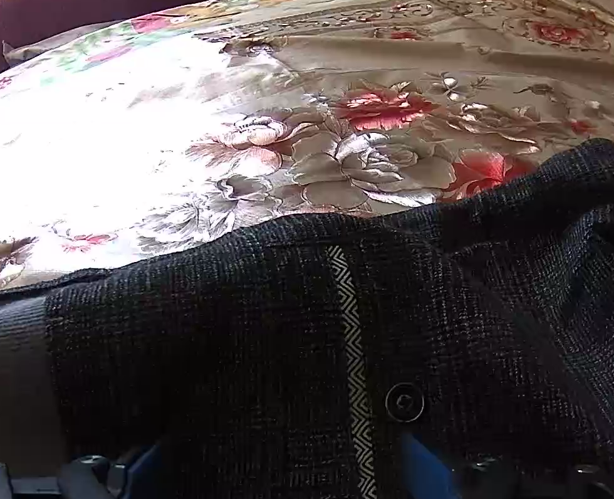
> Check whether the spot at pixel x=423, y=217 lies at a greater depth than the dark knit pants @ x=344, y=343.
Yep
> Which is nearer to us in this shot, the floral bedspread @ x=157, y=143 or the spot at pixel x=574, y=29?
The floral bedspread @ x=157, y=143
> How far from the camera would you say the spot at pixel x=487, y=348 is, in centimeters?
Approx. 14.5 centimeters
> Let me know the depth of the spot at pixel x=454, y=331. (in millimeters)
Approx. 151 millimeters
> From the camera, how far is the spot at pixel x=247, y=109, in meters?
Approx. 0.418 meters
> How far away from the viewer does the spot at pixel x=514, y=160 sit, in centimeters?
Approx. 31.0 centimeters
